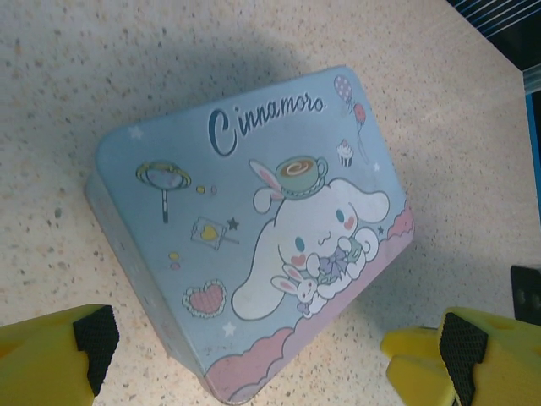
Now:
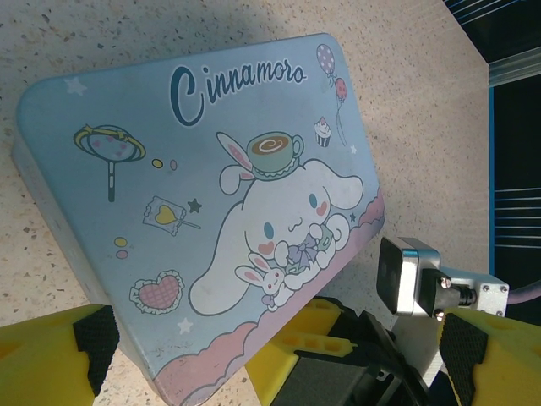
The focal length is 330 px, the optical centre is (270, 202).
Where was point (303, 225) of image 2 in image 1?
[331, 238]
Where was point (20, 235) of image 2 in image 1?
[91, 258]
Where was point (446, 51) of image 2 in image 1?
[473, 64]
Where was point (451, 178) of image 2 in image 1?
[492, 190]
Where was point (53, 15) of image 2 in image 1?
[114, 77]
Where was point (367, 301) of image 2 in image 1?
[409, 317]
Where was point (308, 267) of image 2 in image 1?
[339, 278]
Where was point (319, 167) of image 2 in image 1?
[344, 185]
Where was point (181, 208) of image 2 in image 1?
[221, 226]
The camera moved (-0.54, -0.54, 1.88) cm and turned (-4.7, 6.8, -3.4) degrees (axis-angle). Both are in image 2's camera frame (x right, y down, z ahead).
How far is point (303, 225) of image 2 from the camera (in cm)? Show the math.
Same point in image 1: (331, 238)
Lens distortion: small
Corrected for the turn = (331, 238) rotated by (4.7, -6.8, 3.4) degrees = (290, 213)
Parallax in x = 290 - 303 = -13 px
Pixels from centre = 290 - 270 = 20 px
Depth = (focal length × move right - pixels from centre × move ahead) / parallax = (330 × (-0.54) - 20 × 1.88) / (-13) = (-178.2 - 37.6) / (-13) = -215.8 / (-13) = 16.6 cm
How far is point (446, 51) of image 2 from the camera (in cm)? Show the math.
Same point in image 1: (473, 64)
Lens distortion: small
Corrected for the turn = (473, 64) rotated by (4.7, -6.8, 3.4) degrees = (437, 52)
Parallax in x = 437 - 446 = -9 px, too small to triangulate
Estimated depth ≈ 51.6 cm
